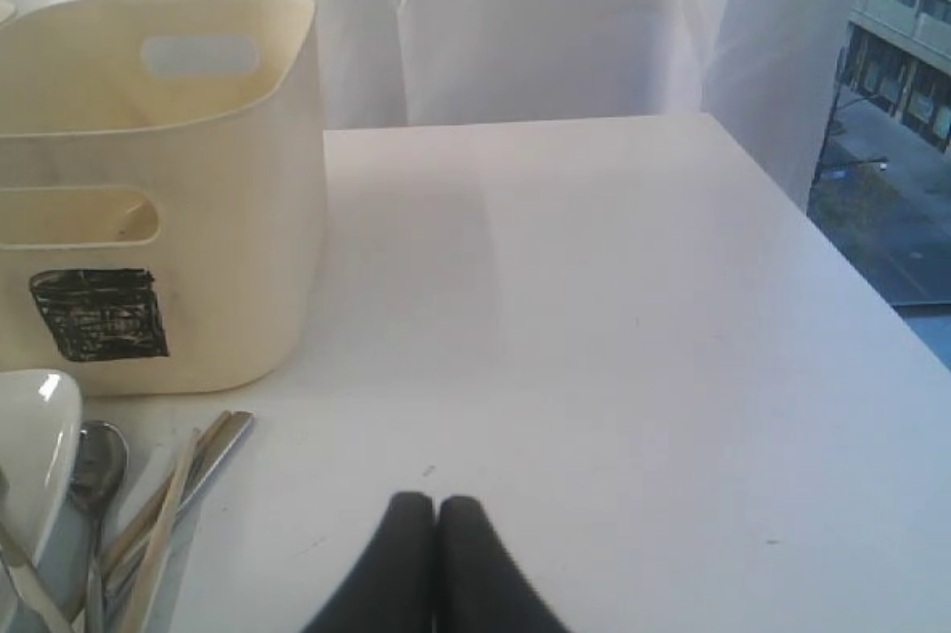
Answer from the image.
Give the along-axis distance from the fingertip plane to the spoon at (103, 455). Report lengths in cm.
Still 21.0 centimeters.

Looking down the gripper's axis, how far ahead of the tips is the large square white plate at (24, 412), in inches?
Roughly 8.7 inches ahead of the tips.

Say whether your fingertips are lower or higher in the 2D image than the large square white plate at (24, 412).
In the 2D image, the fingertips appear lower than the large square white plate at (24, 412).

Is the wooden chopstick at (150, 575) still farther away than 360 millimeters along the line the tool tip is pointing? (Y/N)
N

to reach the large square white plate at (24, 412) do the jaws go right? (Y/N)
N

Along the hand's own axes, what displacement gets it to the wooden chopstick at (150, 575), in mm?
It's 103 millimeters left, 115 millimeters down and 145 millimeters forward in the gripper's frame.

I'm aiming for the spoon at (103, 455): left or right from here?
Should be left.

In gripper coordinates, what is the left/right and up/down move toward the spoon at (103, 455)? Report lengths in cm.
To center the spoon at (103, 455) on the tool axis, the gripper moves 14.3 centimeters left and 10.0 centimeters down.

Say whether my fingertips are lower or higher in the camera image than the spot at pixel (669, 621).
The fingertips are higher in the camera image.

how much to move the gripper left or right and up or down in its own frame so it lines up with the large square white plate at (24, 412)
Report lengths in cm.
Shift 17.9 centimeters left and 8.3 centimeters down.

